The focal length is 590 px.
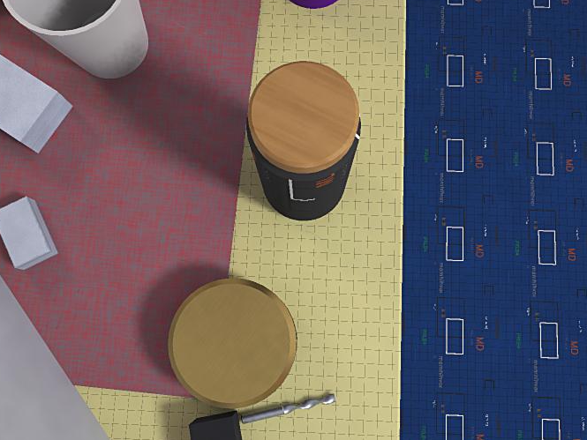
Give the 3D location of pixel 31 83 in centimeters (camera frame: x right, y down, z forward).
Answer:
(-18.7, -9.7, 42.7)

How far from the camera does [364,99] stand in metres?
0.452

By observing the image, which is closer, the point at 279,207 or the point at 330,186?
the point at 330,186

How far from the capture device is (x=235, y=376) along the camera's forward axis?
1.254ft

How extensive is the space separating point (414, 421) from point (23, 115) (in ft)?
3.084

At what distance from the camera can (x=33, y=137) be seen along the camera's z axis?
431mm

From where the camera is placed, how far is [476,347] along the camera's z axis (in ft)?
3.767

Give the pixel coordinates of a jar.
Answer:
[304,137]

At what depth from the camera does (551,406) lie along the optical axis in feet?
3.694

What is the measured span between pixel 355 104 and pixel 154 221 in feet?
0.658

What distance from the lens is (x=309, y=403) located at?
0.409 m

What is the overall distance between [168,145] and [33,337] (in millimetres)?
166

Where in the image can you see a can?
(232,343)

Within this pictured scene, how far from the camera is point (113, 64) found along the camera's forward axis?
0.430 m

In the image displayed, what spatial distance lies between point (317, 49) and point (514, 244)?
856 mm

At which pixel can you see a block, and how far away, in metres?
[8,97], 0.426 metres

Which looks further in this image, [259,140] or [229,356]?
[229,356]

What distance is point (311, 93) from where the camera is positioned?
0.985 feet

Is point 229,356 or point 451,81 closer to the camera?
point 229,356

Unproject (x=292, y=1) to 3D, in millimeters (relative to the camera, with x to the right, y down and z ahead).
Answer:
(-1, -169, 464)
